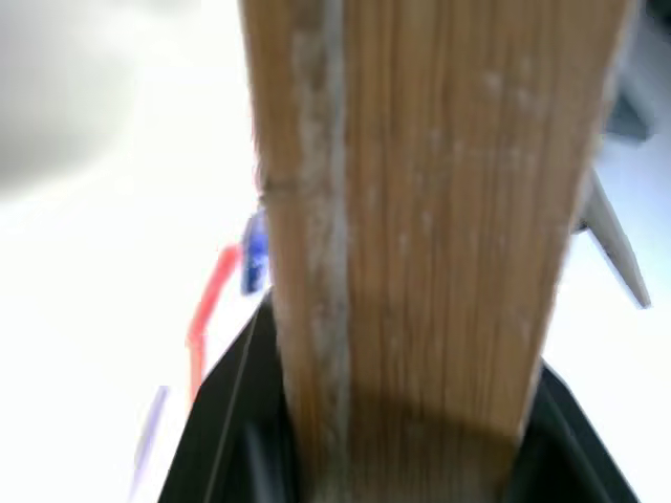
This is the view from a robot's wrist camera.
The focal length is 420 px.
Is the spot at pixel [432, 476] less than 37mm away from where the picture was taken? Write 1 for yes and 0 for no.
0
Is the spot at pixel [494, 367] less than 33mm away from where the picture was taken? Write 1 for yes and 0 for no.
0
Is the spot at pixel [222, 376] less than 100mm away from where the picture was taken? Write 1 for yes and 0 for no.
1
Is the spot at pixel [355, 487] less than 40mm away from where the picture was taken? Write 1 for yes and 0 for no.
0
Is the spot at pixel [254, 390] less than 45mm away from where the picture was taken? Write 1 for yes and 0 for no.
0
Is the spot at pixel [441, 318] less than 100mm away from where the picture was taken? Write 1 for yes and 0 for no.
1
